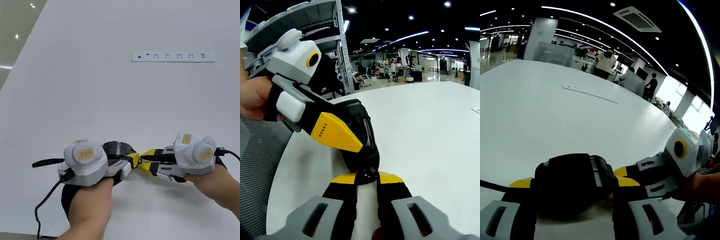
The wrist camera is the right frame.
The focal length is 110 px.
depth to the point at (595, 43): 217.2 inches
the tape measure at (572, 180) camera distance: 2.6 inches
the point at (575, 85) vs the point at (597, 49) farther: the point at (597, 49)
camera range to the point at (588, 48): 219.9 inches
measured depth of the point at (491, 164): 3.4 inches
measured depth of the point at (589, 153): 8.2 inches
